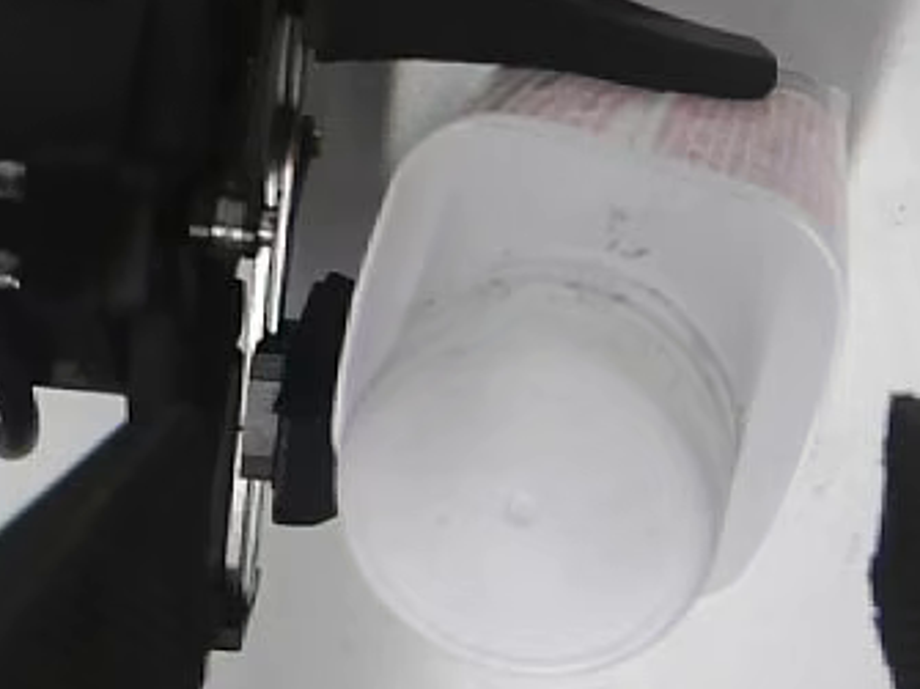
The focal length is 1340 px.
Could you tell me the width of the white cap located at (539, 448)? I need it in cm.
3.7

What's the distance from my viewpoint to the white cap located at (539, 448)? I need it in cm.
12.8

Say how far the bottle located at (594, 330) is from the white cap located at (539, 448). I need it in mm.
13

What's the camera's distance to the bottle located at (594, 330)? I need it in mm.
131

